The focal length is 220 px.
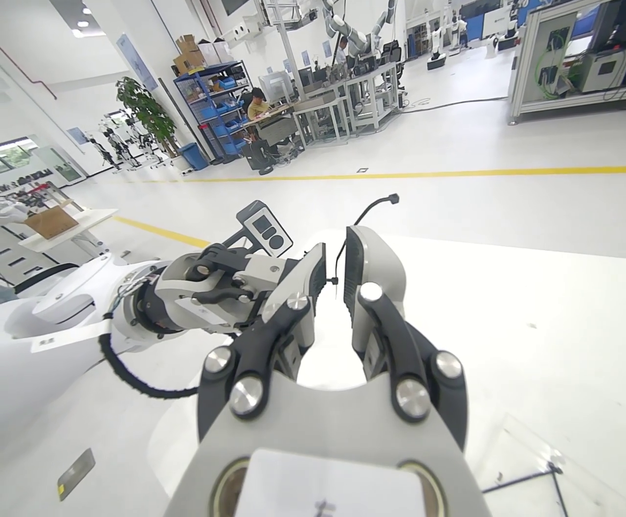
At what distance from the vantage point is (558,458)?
0.767ft

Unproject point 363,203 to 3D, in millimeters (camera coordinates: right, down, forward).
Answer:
(300, -355, 2067)

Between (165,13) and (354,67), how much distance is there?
361.7 centimetres

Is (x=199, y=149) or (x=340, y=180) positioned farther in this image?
(x=199, y=149)

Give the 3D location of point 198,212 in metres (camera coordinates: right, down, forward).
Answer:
(-1.869, -0.411, 3.041)

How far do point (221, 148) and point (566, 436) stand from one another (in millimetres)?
5796

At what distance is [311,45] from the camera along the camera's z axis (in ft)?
13.285

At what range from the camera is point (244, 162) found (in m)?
4.513

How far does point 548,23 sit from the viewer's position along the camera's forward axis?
6.361ft

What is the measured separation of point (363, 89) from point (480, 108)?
181.2 centimetres

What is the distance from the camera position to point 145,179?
17.347 feet

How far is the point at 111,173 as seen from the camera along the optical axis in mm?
5795

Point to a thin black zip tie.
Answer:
[373, 206]

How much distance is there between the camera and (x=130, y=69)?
13.800 ft

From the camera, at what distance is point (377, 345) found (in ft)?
0.247

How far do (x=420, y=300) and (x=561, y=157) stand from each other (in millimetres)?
2276

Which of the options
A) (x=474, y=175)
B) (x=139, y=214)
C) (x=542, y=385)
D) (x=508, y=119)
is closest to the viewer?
(x=542, y=385)

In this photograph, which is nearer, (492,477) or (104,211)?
(492,477)
